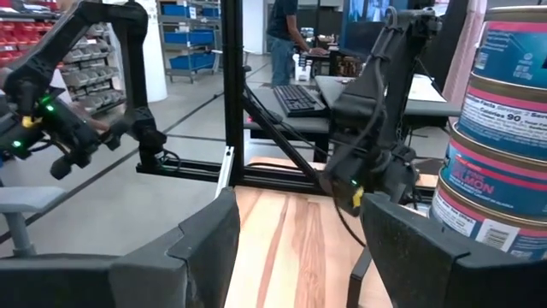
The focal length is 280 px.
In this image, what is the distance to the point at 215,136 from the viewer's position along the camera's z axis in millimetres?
3140

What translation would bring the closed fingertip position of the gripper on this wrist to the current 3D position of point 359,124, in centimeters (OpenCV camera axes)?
(11.4, -6.8, 31.5)

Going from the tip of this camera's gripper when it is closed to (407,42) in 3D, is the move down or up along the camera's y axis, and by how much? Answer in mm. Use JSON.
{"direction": "up", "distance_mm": 214}

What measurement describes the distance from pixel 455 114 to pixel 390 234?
101.7 centimetres

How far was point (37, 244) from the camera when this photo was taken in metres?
1.578

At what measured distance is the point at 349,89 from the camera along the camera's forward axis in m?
0.437

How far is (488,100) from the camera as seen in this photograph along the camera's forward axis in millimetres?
186

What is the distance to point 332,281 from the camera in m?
0.458

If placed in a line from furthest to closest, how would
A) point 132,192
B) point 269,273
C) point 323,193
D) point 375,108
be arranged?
point 132,192
point 323,193
point 269,273
point 375,108

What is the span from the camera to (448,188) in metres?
0.223

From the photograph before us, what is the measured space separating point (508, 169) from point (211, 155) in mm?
2650

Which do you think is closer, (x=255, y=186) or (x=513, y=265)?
(x=513, y=265)

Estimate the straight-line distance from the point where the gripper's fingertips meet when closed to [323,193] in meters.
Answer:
0.592

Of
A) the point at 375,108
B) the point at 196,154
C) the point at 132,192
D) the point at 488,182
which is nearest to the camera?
the point at 488,182

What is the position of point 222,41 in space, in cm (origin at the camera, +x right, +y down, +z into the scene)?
(-11.6, -24.3, 58.4)

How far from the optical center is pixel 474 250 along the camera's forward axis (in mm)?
62

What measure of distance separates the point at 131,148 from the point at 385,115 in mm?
2918

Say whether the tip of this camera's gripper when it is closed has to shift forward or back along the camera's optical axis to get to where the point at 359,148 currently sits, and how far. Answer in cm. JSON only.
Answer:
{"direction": "forward", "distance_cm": 33.1}

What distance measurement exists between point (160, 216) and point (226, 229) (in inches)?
77.51

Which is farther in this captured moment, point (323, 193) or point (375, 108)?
point (323, 193)

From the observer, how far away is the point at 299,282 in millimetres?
454

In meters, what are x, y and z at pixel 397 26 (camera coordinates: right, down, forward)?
(0.194, -0.211, 0.446)

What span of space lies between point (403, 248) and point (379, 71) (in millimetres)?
405

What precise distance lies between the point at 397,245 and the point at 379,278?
44.6 centimetres

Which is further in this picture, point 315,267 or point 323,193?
point 323,193

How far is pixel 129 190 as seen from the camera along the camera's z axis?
212.3cm

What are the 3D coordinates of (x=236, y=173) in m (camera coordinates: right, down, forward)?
(-0.105, 0.042, 0.703)
